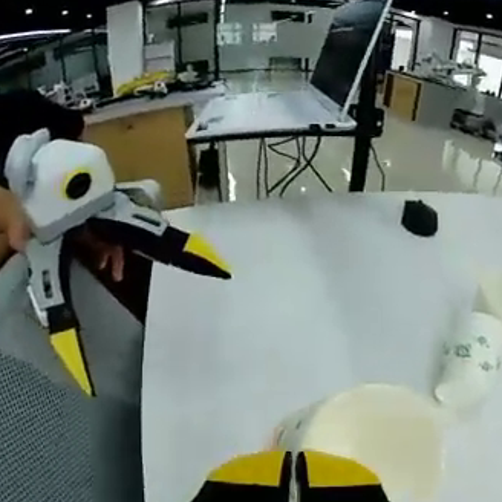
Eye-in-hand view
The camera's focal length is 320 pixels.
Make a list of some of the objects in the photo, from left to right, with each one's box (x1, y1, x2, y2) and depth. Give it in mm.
- wooden cabinet: [83, 106, 196, 208]; 1565 mm
- wooden cabinet: [386, 72, 421, 121]; 3992 mm
- small black object: [401, 200, 438, 237]; 513 mm

